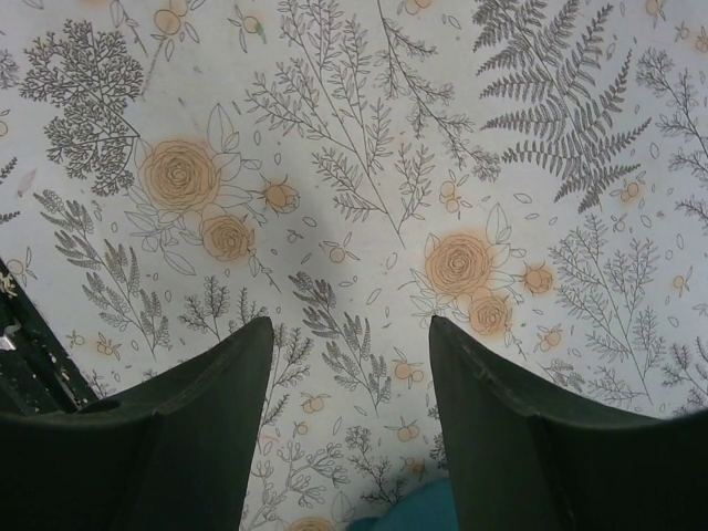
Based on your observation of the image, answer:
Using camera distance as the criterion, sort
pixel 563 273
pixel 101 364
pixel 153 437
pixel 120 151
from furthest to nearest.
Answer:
pixel 563 273 → pixel 101 364 → pixel 120 151 → pixel 153 437

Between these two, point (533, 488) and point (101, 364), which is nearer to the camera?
point (533, 488)

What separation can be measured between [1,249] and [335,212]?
7.24 inches

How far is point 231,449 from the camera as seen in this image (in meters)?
0.101

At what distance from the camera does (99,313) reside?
0.249 metres

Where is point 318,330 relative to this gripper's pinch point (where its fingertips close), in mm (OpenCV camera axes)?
(-21, 18, 121)

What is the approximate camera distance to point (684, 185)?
11.12 inches

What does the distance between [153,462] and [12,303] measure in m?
0.246

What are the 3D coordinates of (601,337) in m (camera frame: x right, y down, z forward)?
(0.172, 0.047, 0.301)

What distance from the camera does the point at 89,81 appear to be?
0.221 meters

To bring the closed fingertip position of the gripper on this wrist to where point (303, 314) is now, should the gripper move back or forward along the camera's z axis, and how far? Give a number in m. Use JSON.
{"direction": "forward", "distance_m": 0.117}

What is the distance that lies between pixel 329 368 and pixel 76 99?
0.674 feet

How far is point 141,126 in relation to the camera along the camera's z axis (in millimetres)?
230

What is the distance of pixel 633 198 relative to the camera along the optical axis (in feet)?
0.918

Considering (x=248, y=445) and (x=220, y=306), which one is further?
(x=220, y=306)

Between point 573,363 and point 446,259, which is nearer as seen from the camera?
point 446,259

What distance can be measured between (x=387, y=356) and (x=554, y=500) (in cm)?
22.2

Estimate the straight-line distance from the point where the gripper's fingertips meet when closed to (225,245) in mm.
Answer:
129

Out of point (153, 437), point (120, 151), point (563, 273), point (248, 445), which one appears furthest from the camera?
point (563, 273)

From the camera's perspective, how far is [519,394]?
0.273ft

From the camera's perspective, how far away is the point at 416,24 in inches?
9.33

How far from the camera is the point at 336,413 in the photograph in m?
0.285

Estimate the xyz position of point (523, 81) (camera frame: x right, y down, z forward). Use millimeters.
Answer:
(99, -111, 252)

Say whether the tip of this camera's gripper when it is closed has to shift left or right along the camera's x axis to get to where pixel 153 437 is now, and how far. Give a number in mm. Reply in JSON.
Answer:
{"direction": "left", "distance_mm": 28}

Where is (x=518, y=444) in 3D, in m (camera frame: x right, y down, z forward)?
(0.026, 0.028, 0.069)

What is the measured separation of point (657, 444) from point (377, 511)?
0.308 meters

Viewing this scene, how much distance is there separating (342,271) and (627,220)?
19.1cm
